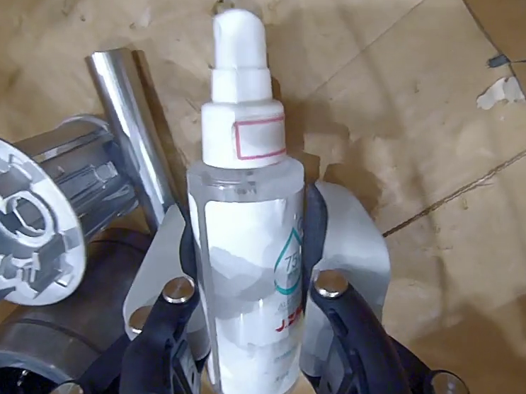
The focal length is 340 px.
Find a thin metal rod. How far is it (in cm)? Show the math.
Location: (112, 70)
Edges: (118, 144), (155, 132)
Apparent span = √((155 - 118)² + (144 - 132)²) = 39 px
Real span ≈ 1.4 cm
Distance from the camera = focal length × real span / apparent span = 340 × 1.4 / 39 = 12.2 cm
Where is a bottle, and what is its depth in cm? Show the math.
Location: (244, 189)
Edges: (190, 209), (302, 209)
Apparent span = 302 - 190 = 112 px
Real span ≈ 3.4 cm
Distance from the camera = focal length × real span / apparent span = 340 × 3.4 / 112 = 10.3 cm
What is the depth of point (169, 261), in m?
0.10
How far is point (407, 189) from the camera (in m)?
0.13
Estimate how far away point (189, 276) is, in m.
0.10
